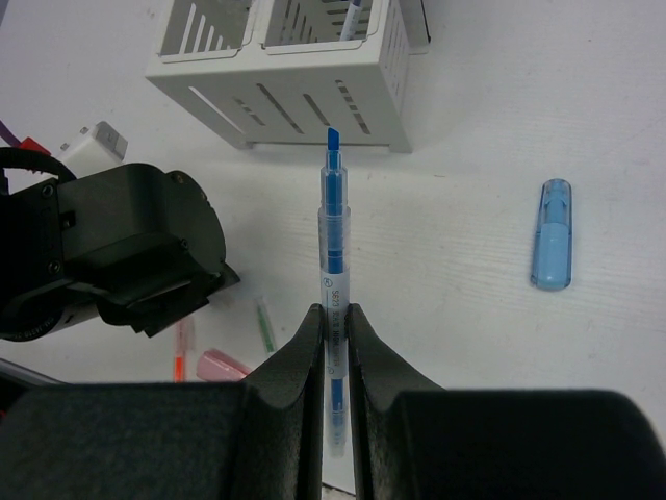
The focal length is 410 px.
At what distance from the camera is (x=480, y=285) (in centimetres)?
32.8

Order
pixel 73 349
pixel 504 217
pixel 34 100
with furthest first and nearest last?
pixel 34 100 > pixel 73 349 > pixel 504 217

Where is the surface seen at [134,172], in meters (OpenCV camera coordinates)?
(-0.090, -0.037, 0.178)

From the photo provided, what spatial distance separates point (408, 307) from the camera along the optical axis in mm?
343

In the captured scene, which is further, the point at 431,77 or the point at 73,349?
the point at 73,349

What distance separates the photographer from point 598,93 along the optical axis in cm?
32.5

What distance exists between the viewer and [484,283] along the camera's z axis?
0.327m

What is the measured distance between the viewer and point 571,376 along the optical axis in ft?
0.968

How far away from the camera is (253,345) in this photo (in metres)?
0.382

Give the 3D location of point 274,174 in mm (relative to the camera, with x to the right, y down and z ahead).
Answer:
(-67, -82, 410)

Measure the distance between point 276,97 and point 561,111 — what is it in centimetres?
23.0

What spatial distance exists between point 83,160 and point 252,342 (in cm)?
20.2

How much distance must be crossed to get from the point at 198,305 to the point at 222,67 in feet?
0.576

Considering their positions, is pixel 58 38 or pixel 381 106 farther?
pixel 58 38

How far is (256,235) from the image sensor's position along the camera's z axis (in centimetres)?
40.3

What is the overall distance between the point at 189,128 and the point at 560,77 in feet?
1.225

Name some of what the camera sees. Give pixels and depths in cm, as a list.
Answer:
- thin blue pen [333,240]: 12.5 cm
- stubby blue marker [552,234]: 30.6 cm

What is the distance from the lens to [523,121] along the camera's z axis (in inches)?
13.38
